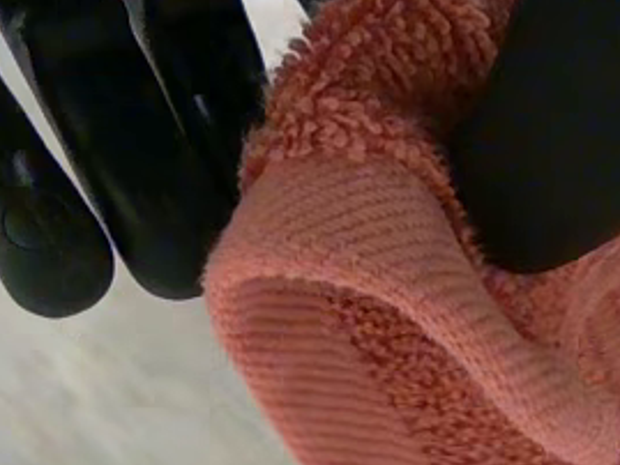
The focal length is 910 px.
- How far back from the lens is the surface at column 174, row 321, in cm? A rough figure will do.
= 57
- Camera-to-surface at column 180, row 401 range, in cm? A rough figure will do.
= 55
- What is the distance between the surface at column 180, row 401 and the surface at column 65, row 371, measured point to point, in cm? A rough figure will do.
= 8
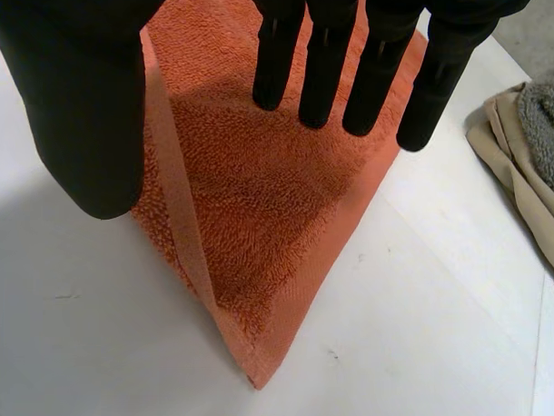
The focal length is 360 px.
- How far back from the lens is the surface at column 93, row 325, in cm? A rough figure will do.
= 12
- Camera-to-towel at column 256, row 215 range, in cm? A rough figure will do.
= 16
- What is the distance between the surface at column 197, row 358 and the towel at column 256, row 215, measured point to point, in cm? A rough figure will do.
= 6
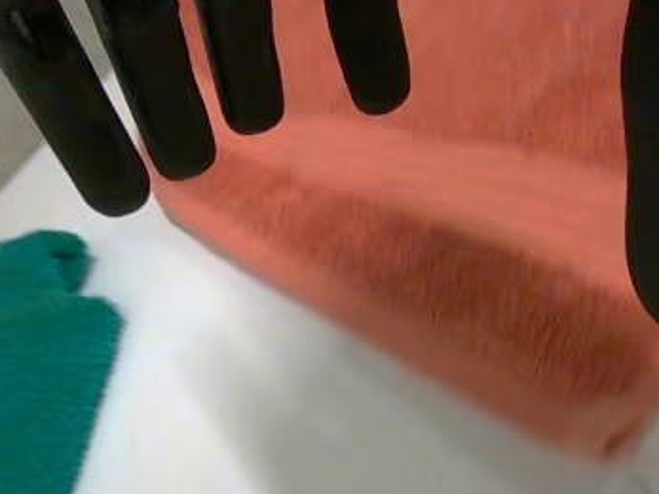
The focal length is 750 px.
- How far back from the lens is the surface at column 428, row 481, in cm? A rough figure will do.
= 18
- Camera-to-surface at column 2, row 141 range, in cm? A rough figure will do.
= 60
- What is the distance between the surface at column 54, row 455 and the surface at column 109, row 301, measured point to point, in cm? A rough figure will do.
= 7
